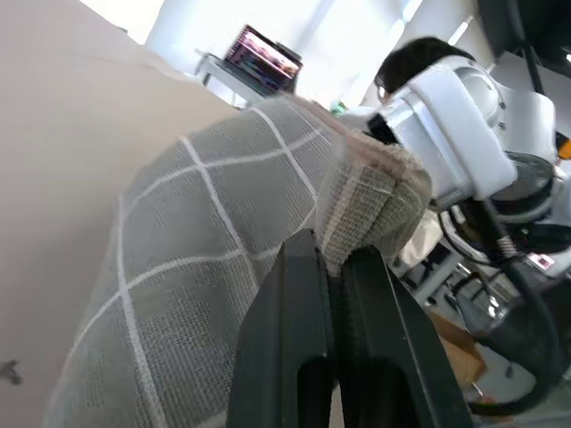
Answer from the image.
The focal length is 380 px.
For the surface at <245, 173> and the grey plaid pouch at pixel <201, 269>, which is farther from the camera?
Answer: the surface at <245, 173>
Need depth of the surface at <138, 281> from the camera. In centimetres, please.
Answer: around 11.5 centimetres
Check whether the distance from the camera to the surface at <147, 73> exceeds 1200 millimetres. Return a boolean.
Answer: false
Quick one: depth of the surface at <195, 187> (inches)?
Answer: around 5.8 inches
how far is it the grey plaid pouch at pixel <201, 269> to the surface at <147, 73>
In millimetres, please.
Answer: around 458 millimetres
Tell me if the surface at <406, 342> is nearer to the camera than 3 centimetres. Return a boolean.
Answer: false
